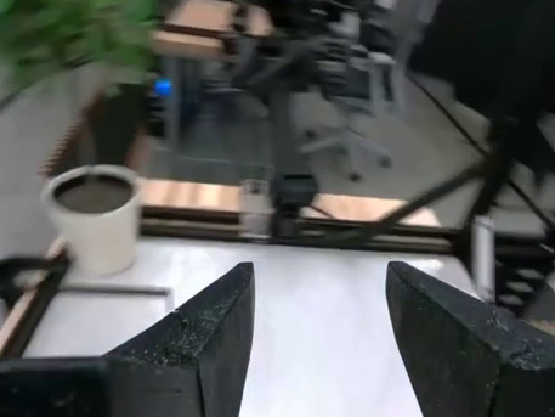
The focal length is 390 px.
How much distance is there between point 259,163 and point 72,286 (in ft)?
6.423

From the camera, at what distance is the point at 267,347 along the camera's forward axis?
1.907 ft

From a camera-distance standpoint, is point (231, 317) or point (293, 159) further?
point (293, 159)

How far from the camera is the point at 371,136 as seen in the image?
124.33 inches

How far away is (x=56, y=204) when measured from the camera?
57.5cm

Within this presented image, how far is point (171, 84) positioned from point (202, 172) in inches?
20.64

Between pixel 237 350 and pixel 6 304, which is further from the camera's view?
pixel 6 304

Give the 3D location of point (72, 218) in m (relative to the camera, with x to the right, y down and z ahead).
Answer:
(-0.288, 0.014, 0.554)

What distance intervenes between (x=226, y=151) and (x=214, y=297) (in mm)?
2549

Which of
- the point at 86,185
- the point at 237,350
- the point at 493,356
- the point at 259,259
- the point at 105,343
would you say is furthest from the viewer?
the point at 259,259

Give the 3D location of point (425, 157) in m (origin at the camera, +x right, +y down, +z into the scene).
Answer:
(1.142, -0.393, 3.007)

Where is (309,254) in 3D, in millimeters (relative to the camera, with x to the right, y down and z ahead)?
(61, 89, 760)

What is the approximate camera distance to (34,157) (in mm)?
2302

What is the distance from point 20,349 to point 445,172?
2.872 metres

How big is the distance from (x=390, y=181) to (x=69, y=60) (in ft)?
7.865

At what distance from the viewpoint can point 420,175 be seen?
2.768m

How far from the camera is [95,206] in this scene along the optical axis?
0.599 m

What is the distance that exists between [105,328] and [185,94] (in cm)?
233.2

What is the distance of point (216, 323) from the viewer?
0.069 meters

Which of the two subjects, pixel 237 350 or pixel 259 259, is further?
pixel 259 259

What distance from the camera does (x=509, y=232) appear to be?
84.0 centimetres

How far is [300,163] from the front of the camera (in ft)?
2.173

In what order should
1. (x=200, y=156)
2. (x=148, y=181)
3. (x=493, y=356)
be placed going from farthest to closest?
(x=200, y=156), (x=148, y=181), (x=493, y=356)
